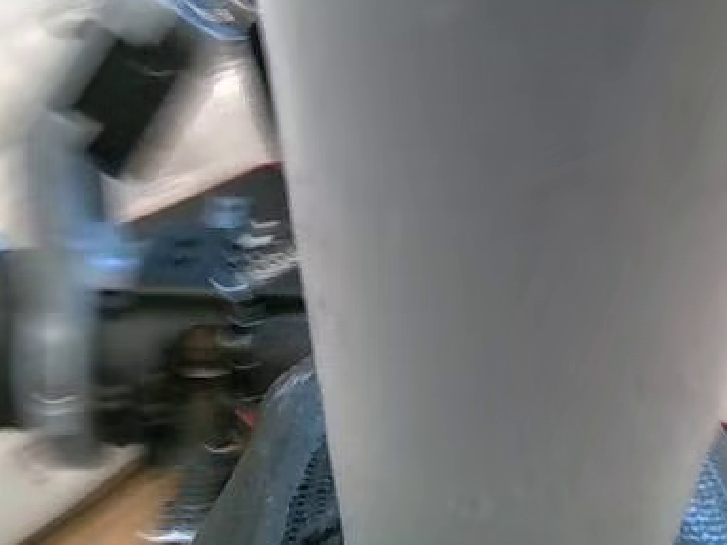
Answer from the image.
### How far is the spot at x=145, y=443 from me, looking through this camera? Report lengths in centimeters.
Approx. 20.7 cm.

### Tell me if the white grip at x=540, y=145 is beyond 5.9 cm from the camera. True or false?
False.

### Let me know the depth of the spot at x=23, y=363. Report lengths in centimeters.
Approx. 20.4 cm.

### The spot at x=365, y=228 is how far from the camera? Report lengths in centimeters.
Approx. 4.7 cm.

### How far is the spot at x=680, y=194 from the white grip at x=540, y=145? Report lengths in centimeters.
Approx. 0.9 cm.

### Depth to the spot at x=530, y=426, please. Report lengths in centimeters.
Approx. 5.1 cm.

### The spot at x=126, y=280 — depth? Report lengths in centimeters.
Approx. 20.3 cm.

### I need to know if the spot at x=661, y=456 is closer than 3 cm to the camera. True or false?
False.

